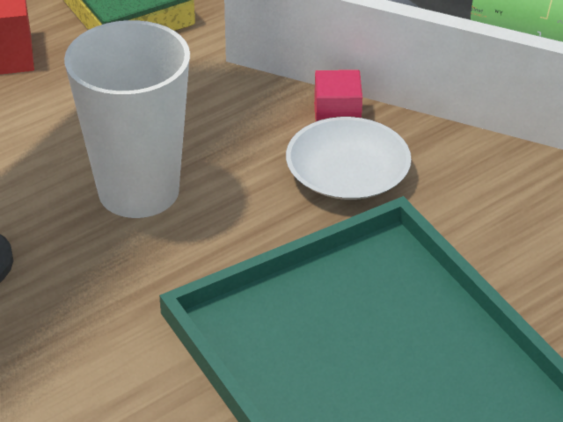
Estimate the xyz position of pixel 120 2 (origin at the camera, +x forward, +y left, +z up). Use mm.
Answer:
(969, 116, 150)

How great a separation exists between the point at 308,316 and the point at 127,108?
0.16m

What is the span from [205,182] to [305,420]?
0.677ft

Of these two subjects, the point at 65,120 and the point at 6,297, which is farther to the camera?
the point at 65,120

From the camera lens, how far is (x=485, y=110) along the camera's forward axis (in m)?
0.90

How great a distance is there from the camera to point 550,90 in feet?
2.85

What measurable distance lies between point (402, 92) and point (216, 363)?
0.27m

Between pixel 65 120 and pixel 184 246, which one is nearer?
pixel 184 246

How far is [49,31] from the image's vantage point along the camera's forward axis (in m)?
0.99

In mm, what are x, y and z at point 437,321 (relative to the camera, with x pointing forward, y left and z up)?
(776, -90, -64)

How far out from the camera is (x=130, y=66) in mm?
833

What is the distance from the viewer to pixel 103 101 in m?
0.77

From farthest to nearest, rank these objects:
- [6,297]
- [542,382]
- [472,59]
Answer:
[472,59] → [6,297] → [542,382]

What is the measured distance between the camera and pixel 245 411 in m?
0.71

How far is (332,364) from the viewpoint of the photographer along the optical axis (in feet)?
2.46

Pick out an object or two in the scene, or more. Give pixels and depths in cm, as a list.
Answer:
- cube [338,94]: 88.8 cm

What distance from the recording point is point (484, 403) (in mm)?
731

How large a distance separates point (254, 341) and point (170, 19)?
312 millimetres
